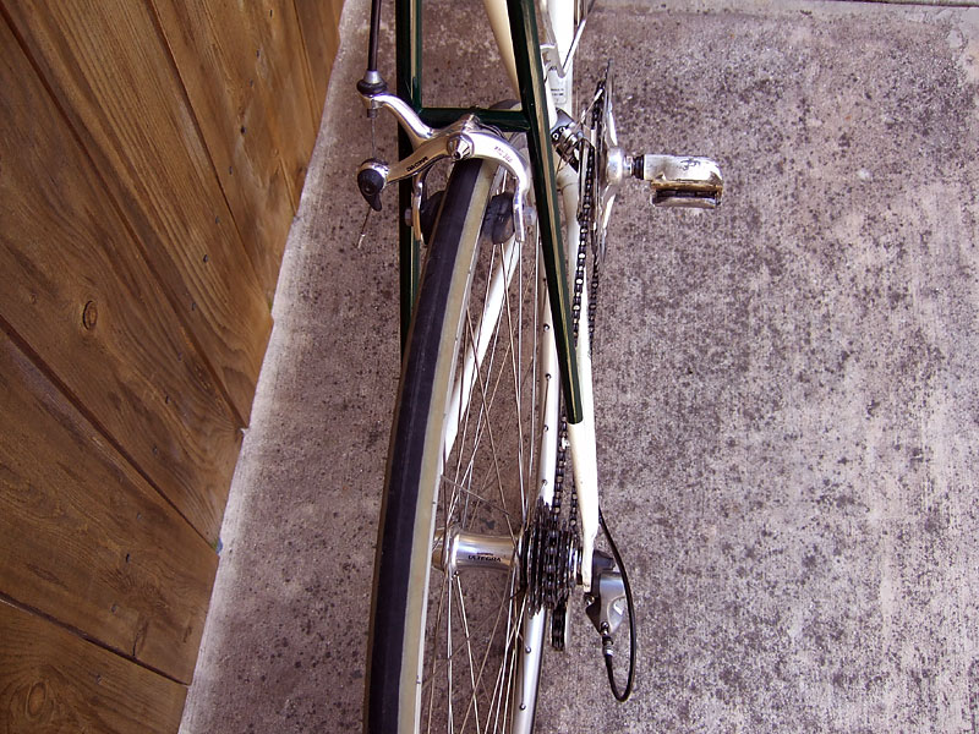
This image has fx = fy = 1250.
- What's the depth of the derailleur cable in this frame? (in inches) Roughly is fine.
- About 39 inches.
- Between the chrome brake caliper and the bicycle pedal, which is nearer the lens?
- The chrome brake caliper is the nearer one.
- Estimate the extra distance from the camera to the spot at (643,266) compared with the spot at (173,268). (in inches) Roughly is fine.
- by 9 inches
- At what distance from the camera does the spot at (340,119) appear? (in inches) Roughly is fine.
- About 53 inches from the camera.
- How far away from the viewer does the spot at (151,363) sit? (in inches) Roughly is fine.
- About 39 inches from the camera.
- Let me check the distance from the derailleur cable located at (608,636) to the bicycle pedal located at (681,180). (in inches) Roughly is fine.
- Around 15 inches.
